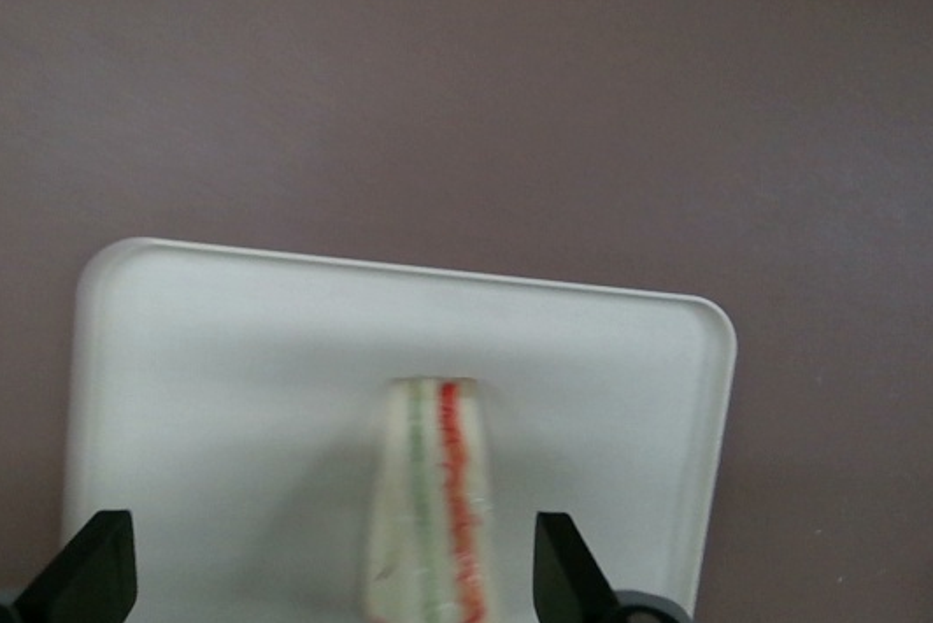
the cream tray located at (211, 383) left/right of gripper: left
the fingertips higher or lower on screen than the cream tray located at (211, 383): lower
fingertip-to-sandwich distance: 8.1 inches
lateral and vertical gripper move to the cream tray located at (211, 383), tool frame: 3.4 inches to the left, 1.1 inches down
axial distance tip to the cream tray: 8.3 inches
